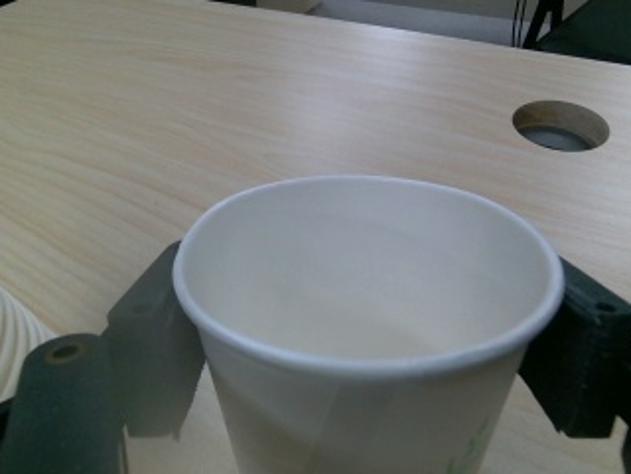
Tell me the distance between the camera and the single white paper cup at column 367, row 326. In cm, please. Leave out the unit. 11.4
What depth does the camera see the spot at pixel column 261, row 147 at in cm? Leave out the unit. 24.7
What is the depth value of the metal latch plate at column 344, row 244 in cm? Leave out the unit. No metal latch plate in view
